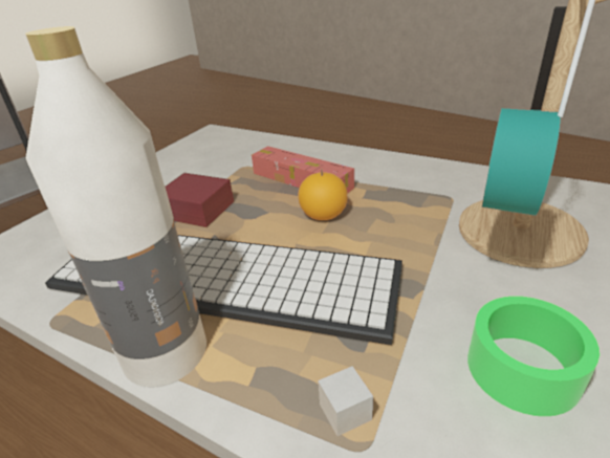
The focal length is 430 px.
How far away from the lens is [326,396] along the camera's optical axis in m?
0.36

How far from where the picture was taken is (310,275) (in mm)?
517

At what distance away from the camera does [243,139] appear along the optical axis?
36.88 inches

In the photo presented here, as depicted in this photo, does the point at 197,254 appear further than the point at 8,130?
No

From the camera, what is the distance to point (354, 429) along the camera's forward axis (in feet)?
1.20

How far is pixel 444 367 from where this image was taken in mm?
414

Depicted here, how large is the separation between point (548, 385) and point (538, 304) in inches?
3.48

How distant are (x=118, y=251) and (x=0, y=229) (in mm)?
2590

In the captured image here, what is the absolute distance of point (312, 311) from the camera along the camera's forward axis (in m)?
0.46

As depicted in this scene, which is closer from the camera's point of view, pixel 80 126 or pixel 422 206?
pixel 80 126

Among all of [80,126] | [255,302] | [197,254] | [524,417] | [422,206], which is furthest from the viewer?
[422,206]

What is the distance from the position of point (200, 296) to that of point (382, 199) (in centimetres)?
33.3

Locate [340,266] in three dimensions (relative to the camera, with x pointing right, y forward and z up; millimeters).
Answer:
(43, 522, -46)

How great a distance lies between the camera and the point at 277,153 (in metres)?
0.76

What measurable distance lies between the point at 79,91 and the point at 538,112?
0.38 m

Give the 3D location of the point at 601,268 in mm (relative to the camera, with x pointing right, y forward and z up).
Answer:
(353, 519, -48)

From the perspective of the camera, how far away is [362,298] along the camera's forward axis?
18.68 inches

